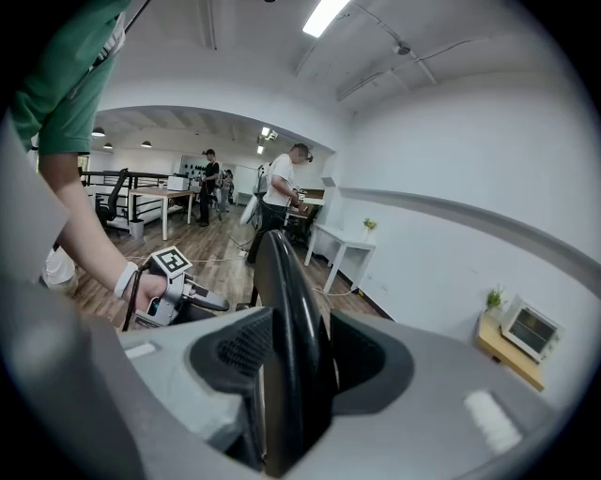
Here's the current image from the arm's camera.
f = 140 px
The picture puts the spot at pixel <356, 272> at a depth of 2.09 m.
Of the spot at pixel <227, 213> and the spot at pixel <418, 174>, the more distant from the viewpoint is the spot at pixel <227, 213>.
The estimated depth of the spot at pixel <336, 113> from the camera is 2.22 m.
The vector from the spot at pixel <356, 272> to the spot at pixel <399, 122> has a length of 2.33 m.
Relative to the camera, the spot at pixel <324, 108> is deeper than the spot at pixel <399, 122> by 0.71 m.
